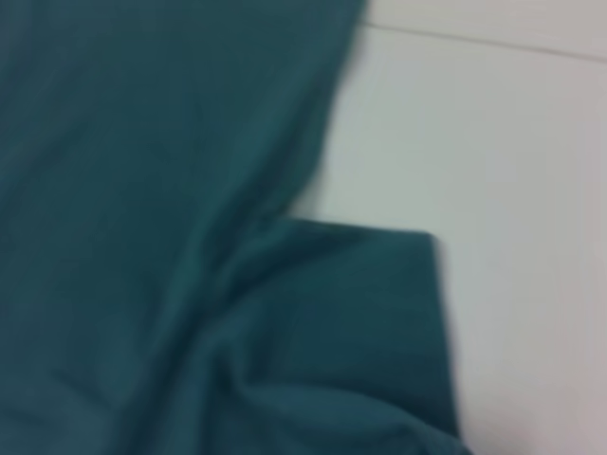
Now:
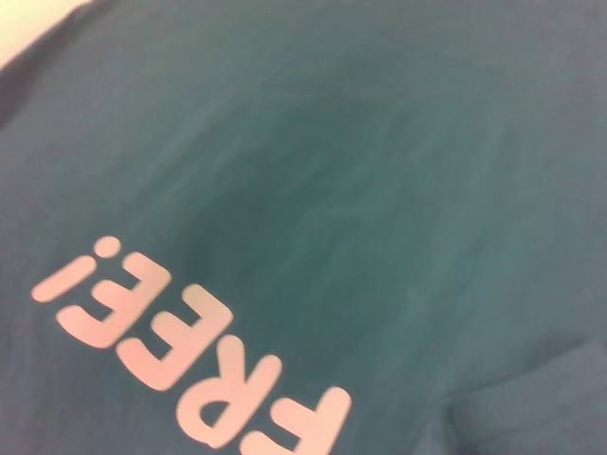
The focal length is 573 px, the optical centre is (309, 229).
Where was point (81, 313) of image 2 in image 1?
out of view
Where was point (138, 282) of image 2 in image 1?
out of view
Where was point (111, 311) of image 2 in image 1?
out of view
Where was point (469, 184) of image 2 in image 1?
[15, 21]
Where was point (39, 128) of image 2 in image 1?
out of view
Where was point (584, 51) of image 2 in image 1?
out of view
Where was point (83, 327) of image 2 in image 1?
out of view
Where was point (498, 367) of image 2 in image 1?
[29, 164]
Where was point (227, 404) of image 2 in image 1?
out of view
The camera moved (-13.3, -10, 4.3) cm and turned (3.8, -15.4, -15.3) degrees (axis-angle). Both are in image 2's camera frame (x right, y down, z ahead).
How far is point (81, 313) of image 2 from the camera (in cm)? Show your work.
In image 1: out of view, so can't triangulate
Depth ≈ 29.9 cm
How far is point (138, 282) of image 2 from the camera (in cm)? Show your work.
In image 1: out of view, so can't triangulate
Depth ≈ 30.9 cm
